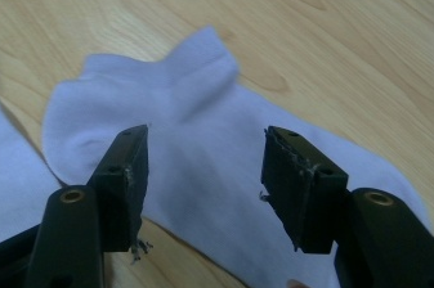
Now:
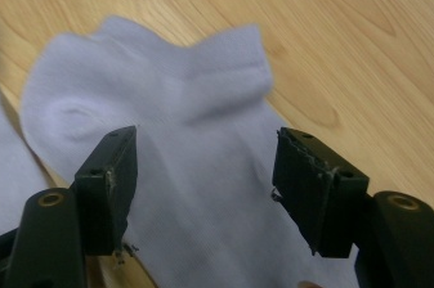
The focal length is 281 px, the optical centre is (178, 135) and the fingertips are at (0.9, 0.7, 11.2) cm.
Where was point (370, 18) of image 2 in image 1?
out of view
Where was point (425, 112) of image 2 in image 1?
[359, 68]
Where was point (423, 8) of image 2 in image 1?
out of view
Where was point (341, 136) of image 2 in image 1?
[291, 98]
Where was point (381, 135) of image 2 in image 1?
[325, 92]
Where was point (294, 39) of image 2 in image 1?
[240, 24]
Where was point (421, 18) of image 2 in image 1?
out of view
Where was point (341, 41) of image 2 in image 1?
[280, 21]
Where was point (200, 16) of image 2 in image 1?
[158, 17]
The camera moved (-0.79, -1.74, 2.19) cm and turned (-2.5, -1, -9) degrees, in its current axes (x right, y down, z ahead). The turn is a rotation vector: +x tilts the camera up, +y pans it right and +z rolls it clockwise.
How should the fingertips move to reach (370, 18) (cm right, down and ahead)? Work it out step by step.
Same point in image 1: out of view, so can't triangulate
Depth ~ 14.7 cm
Right of the camera = (x - centre x) * depth / focal length = (370 - 178) * 14.7 / 281 = 10.0 cm
Down from the camera = (y - centre y) * depth / focal length = (18 - 135) * 14.7 / 281 = -6.1 cm
From the fingertips = (right, down, depth) - fingertips = (10.0, -6.1, 14.7) - (0.9, 0.7, 11.2) = (9.1, -6.8, 3.5) cm
Between the fingers? no
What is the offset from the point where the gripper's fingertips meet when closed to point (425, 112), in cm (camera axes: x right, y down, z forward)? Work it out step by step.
Same point in image 1: (359, 68)
Lens distortion: small
Without the rotation = (359, 68) rotated by (2.5, 1, 9) degrees = (377, 84)
Shift in x = 377 - 425 = -48 px
Pixels from centre = 377 - 178 = 199 px
Depth = (focal length * move right - pixels from centre * move ahead) / shift = (281 * (-0.79) - 199 * 2.19) / (-48) = (-221.99 - 435.81) / (-48) = -657.8 / (-48) = 13.7 cm
Right of the camera ~ 12.2 cm
Down from the camera ~ -1.2 cm
From the fingertips = (right, down, depth) - fingertips = (12.2, -1.2, 13.7) - (0.9, 0.7, 11.2) = (11.3, -1.9, 2.5) cm
Between the fingers? no
